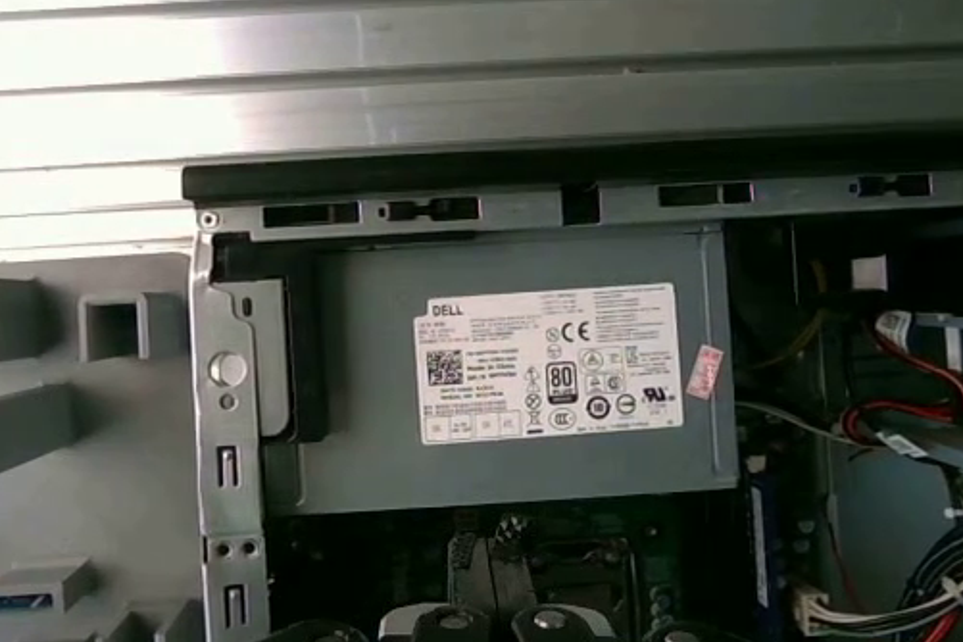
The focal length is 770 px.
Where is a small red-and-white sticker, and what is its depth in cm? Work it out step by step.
Position in the image: (708, 362)
Edge pixels: (698, 396), (713, 348)
Span in pixels = √((713 − 698)² + (396 − 348)²) = 50 px
Real span ≈ 1.5 cm
Distance = focal length × real span / span in pixels = 770 × 1.5 / 50 = 23.1 cm
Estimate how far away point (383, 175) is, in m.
0.21
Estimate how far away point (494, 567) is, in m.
0.14
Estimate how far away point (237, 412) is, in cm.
20.9
